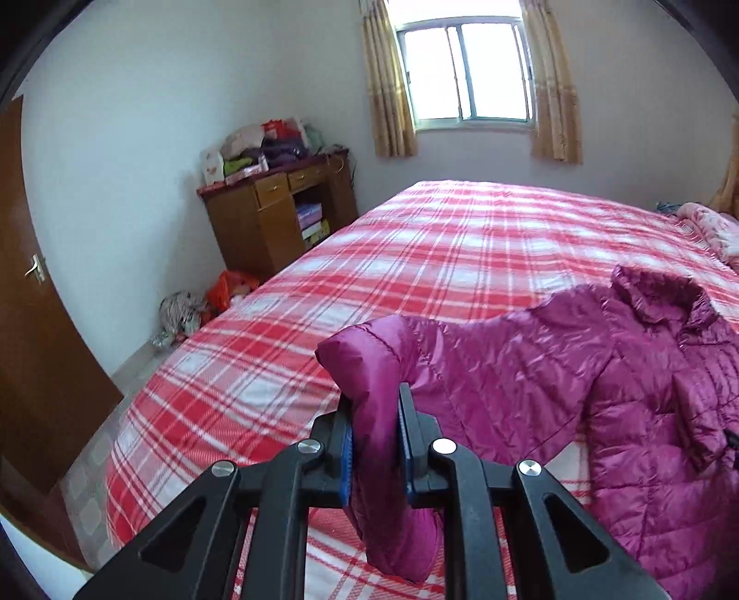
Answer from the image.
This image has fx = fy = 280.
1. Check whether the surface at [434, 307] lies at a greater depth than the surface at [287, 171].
No.
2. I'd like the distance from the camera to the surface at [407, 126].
Its depth is about 181 cm.
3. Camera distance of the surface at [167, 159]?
About 126 cm.
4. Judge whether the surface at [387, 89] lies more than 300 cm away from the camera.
No.
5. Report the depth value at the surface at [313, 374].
33 cm.
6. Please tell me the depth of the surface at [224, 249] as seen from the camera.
I'd say 179 cm.
